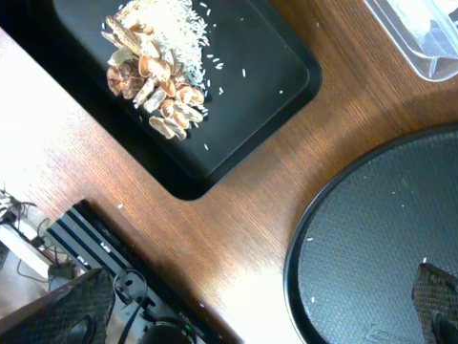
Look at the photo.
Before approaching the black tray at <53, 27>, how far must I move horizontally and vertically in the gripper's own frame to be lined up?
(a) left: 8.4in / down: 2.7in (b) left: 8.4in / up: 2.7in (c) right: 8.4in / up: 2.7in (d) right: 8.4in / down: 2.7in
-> b
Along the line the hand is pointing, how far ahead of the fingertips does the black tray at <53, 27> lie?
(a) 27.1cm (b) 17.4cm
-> a
